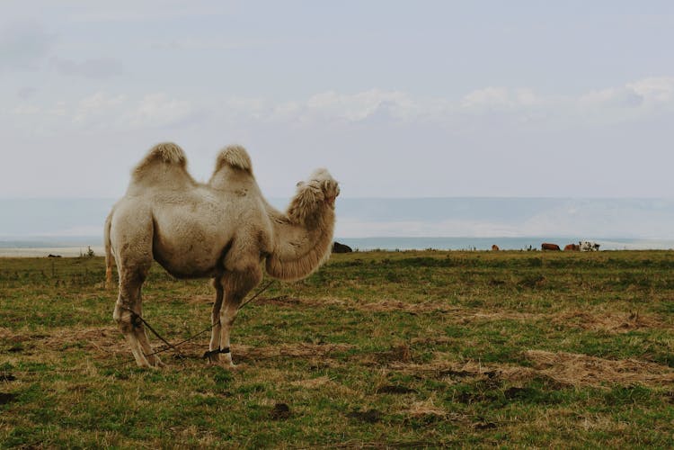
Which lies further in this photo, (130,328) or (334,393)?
(130,328)

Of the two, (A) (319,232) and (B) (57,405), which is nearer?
(B) (57,405)

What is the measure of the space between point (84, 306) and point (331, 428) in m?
12.0

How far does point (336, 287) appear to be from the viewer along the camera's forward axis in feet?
71.7

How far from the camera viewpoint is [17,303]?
18.1m

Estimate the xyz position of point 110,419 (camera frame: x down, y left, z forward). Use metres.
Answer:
(2.23, 2.60, 7.78)

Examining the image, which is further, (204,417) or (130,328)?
(130,328)

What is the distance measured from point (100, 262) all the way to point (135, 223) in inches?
966

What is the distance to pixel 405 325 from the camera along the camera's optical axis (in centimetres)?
1493

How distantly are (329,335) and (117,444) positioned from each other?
7.11 metres

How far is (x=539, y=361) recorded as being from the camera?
11086 millimetres

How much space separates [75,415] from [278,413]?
235 cm

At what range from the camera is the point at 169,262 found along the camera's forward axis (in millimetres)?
10703

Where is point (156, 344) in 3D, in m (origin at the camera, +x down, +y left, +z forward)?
(2.24, 3.39, 12.77)

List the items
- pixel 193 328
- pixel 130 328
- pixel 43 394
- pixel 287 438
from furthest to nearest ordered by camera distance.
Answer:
1. pixel 193 328
2. pixel 130 328
3. pixel 43 394
4. pixel 287 438

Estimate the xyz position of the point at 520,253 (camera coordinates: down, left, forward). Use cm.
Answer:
(154, -1000, 3697)

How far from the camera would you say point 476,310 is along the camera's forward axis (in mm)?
17188

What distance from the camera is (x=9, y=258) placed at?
123ft

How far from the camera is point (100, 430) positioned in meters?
7.42

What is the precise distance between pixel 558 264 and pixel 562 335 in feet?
53.8

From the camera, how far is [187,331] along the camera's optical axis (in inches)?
559

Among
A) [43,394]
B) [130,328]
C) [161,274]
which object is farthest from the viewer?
[161,274]

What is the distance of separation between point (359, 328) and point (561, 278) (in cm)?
1202
